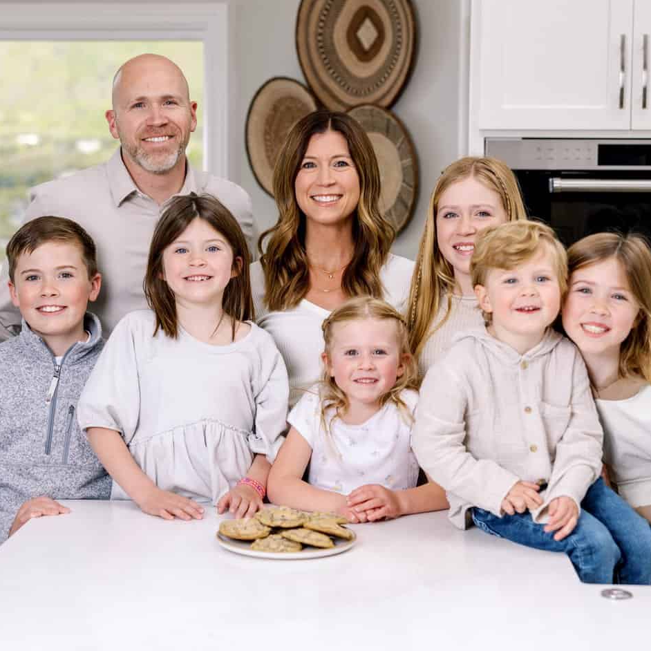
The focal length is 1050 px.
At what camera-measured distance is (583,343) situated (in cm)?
181

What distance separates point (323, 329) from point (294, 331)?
0.63ft

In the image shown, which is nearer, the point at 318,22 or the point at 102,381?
the point at 102,381

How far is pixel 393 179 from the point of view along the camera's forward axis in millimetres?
4073

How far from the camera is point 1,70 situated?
435cm

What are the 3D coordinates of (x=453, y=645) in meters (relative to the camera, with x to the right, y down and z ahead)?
(0.15, 0.38, 1.24)

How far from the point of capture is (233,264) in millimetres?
2110

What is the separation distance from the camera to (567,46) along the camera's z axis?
3.13 m

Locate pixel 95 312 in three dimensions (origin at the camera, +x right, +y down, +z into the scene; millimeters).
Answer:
(-534, -30, 2448)

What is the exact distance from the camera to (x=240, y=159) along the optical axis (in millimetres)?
4282

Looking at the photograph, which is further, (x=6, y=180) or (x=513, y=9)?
(x=6, y=180)

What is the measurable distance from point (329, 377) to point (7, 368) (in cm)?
67

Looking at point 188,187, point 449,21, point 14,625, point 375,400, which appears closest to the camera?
point 14,625

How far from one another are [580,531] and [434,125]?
2657 millimetres

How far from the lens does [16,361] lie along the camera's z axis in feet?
7.09

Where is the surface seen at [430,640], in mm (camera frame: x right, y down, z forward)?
(125, 375, 1258)

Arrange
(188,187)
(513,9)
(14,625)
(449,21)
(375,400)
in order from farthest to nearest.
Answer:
(449,21) > (513,9) > (188,187) > (375,400) > (14,625)

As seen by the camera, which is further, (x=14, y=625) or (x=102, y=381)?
(x=102, y=381)

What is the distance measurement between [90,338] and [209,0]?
8.09 feet

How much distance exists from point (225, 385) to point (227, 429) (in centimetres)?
8

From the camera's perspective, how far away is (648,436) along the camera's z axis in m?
1.83

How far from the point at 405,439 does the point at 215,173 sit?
2.59 meters

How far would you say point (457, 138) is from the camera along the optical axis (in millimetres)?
4021
